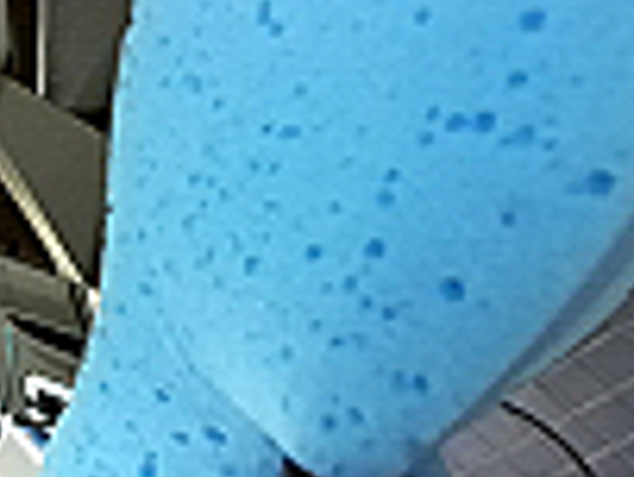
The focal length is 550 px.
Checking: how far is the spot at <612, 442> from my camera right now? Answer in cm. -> 69.8 cm
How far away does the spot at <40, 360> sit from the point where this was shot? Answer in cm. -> 44.6 cm
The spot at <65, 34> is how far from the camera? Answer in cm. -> 37.9 cm
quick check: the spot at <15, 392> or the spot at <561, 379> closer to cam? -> The spot at <15, 392>
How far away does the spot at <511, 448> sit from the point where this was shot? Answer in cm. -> 76.5 cm
